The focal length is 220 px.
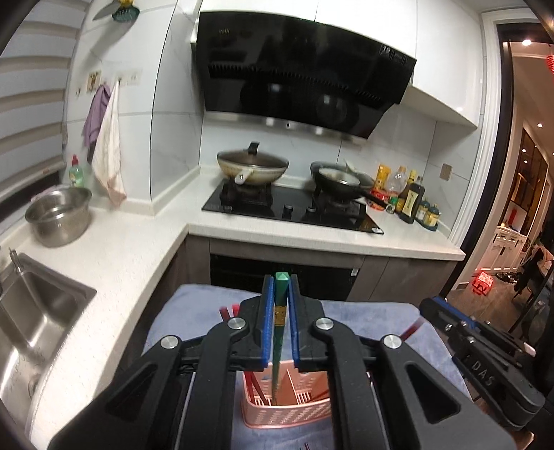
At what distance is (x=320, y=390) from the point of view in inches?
11.08

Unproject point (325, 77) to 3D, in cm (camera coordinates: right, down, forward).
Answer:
(19.8, -60.8, 74.5)

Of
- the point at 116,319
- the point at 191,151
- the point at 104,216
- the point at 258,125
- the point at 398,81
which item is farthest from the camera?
the point at 258,125

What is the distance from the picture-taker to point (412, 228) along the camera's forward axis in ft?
3.380

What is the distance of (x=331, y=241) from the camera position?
762mm

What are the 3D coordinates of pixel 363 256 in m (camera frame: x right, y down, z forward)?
(0.342, 0.125, 0.816)

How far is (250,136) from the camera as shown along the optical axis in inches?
45.06

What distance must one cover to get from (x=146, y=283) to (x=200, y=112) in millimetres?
943

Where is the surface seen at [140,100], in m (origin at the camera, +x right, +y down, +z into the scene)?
(-0.440, -0.398, 0.516)

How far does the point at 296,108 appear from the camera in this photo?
3.220 ft

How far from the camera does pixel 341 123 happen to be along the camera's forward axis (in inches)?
40.37

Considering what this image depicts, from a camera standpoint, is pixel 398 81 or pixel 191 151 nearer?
pixel 398 81

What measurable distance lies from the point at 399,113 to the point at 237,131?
0.995m

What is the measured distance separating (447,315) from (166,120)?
885mm

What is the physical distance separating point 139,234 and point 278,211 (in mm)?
548

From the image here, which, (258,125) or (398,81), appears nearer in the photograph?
(398,81)

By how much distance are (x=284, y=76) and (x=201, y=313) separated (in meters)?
0.930

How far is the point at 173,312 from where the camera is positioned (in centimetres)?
44.6

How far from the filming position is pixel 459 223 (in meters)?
0.896

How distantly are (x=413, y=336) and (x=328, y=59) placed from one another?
38.97 inches

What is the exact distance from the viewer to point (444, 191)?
1046 millimetres

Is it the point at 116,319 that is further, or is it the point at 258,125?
the point at 258,125

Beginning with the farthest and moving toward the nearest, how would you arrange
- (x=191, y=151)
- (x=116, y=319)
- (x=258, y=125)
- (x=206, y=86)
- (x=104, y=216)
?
1. (x=258, y=125)
2. (x=191, y=151)
3. (x=206, y=86)
4. (x=104, y=216)
5. (x=116, y=319)
